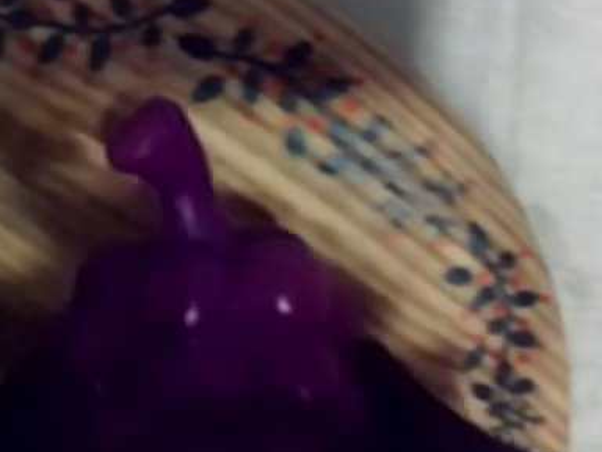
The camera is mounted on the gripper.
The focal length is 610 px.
Operator: Give the pixel coordinates of the grapes. Don't guess: give none if it isn't shown.
Robot: 204,331
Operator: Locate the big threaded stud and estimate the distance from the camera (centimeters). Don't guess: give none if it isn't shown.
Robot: none
Operator: Depth reading at the surface at 583,421?
Robot: 17.2 cm
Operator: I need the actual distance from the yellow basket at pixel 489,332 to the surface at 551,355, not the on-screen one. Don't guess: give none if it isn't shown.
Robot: none
